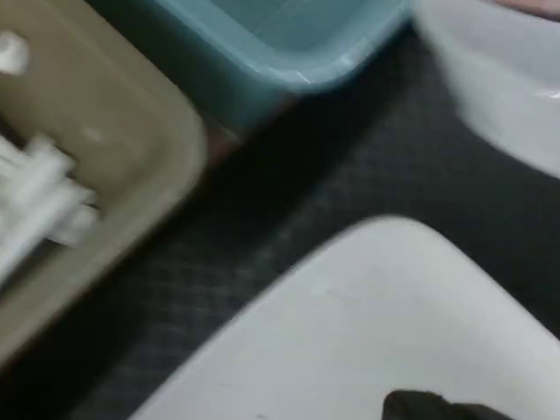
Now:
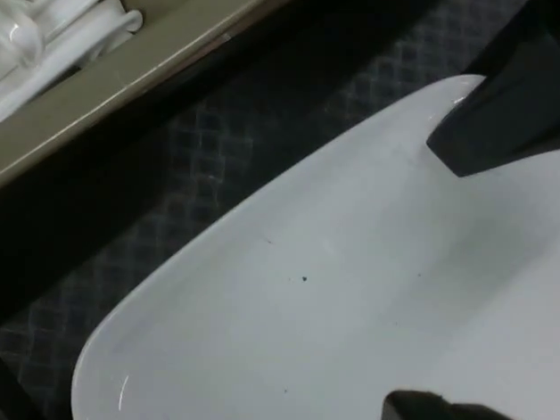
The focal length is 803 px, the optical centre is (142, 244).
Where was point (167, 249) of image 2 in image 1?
[134, 397]
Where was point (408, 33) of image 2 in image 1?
[333, 176]
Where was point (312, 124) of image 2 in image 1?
[256, 267]
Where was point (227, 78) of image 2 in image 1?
[177, 232]
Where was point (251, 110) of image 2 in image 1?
[201, 260]
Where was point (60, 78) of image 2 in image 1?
[27, 254]
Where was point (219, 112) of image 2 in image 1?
[172, 265]
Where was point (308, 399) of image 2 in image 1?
out of view
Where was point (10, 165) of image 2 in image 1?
out of view
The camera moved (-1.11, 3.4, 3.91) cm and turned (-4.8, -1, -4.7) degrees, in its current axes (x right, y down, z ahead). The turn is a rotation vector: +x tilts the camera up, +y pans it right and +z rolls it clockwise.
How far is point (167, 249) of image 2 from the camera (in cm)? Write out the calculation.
Match in image 1: (134, 397)
Lens distortion: small
With the camera's turn undone = (134, 397) rotated by (4.8, 1, 4.7) degrees = (138, 328)
Parallax in y = 328 - 249 = 79 px
Pixels from centre = 328 - 244 = 84 px
Depth = (focal length * move down - pixels from centre * move ahead) / parallax = (803 * 3.4 - 84 * 3.91) / 79 = (2730.2 - 328.44) / 79 = 2401.76 / 79 = 30.4 cm
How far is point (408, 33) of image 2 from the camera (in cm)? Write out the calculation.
Match in image 1: (333, 176)
Lens distortion: small
With the camera's turn undone = (333, 176) rotated by (4.8, 1, 4.7) degrees = (358, 124)
Parallax in y = 124 - 33 = 91 px
Pixels from centre = 124 - 244 = -120 px
Depth = (focal length * move down - pixels from centre * move ahead) / parallax = (803 * 3.4 - (-120) * 3.91) / 91 = (2730.2 - (-469.2)) / 91 = 3199.4 / 91 = 35.2 cm
